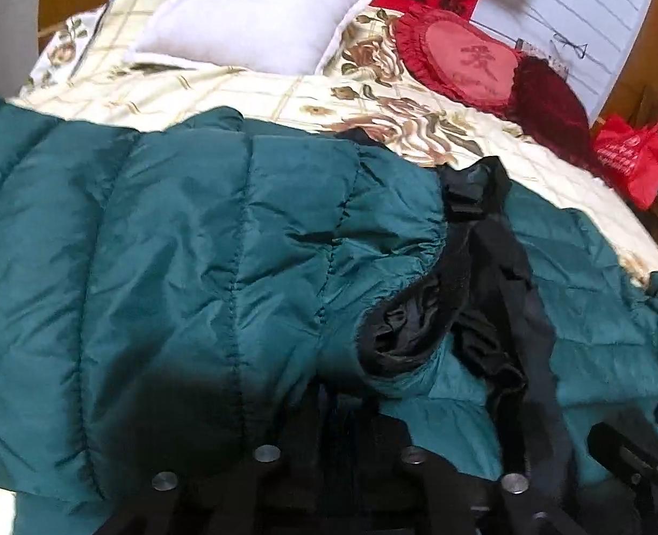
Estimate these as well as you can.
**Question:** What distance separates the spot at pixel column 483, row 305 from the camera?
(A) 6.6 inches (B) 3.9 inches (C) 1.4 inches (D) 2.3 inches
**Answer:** A

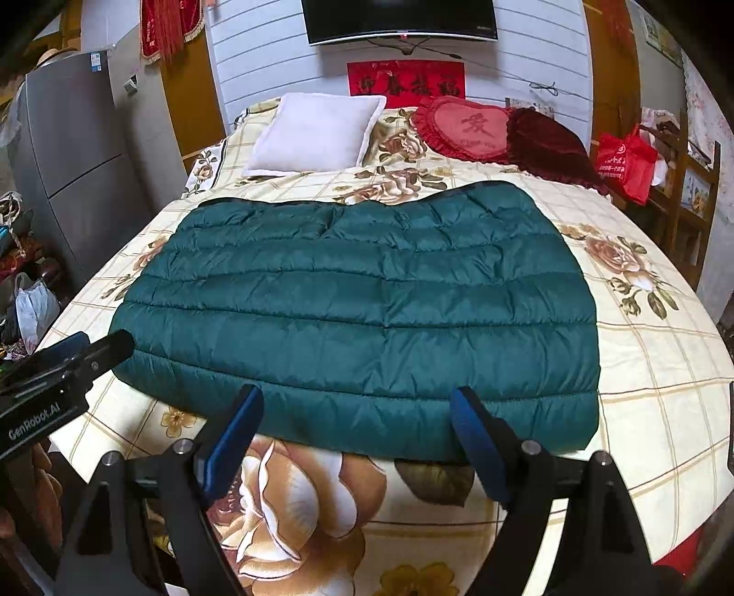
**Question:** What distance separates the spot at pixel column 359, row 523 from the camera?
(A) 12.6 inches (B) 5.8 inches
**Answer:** B

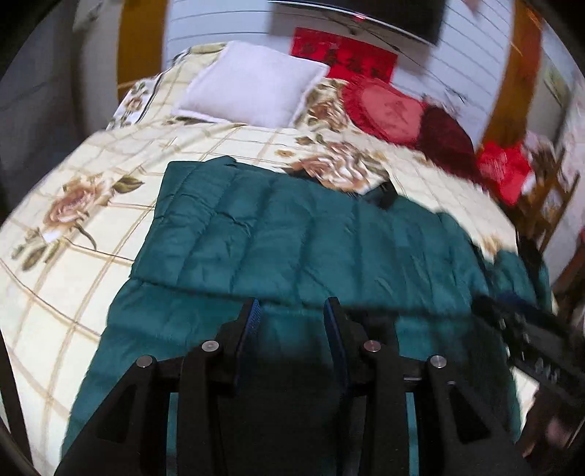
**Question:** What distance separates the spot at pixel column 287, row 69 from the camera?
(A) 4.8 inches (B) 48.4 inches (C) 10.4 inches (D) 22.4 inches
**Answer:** D

